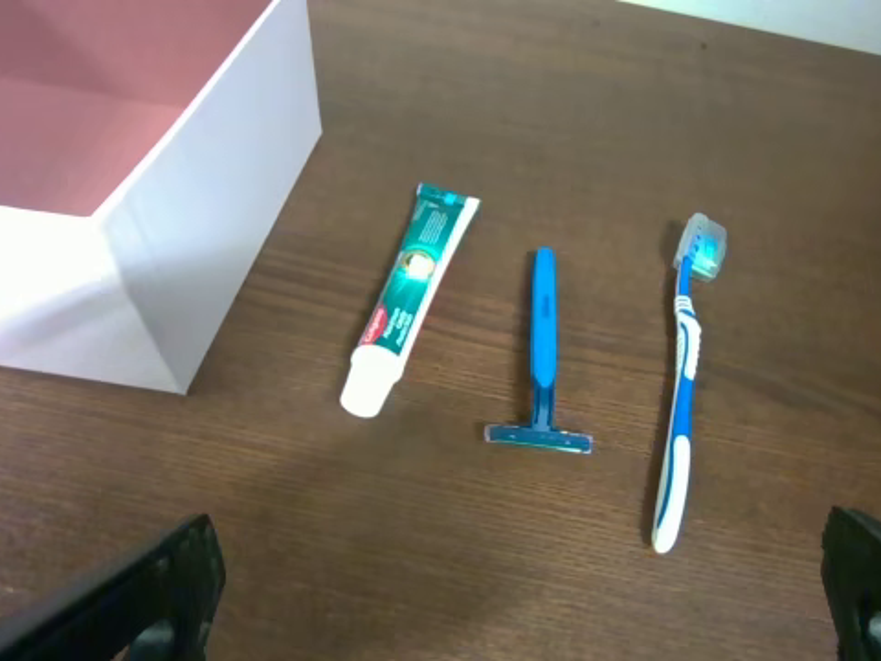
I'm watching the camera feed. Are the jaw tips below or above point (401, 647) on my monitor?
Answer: above
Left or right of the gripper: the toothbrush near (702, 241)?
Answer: right
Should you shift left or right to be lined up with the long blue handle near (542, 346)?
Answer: right
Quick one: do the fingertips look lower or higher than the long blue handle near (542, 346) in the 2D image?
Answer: lower
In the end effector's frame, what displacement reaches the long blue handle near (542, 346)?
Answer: 1.4 cm to the right, 4.4 cm down, 16.1 cm forward
